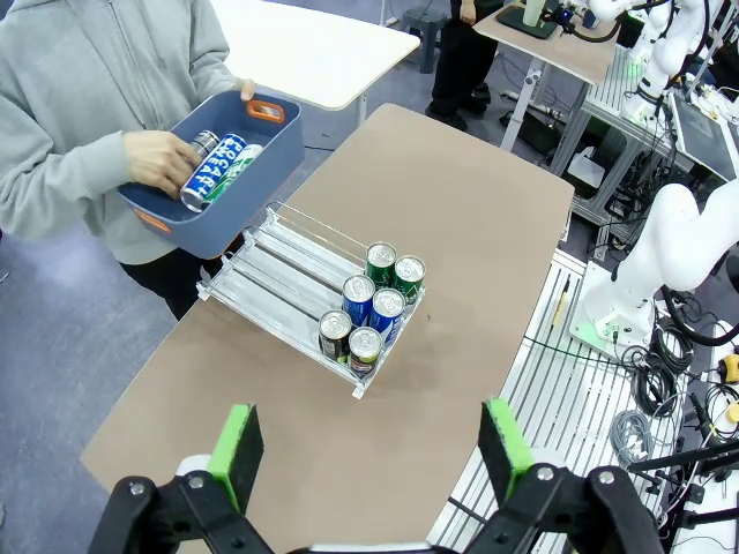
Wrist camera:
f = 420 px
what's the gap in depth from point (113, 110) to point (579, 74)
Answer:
About 0.84 m further away.
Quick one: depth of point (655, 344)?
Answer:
Around 0.93 m.
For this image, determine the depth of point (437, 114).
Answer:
2.45 m, roughly.
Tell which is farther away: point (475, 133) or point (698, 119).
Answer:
Point (475, 133), by depth.
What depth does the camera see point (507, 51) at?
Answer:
About 3.15 m from the camera.
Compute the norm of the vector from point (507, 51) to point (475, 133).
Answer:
Looks like 1.40 m.
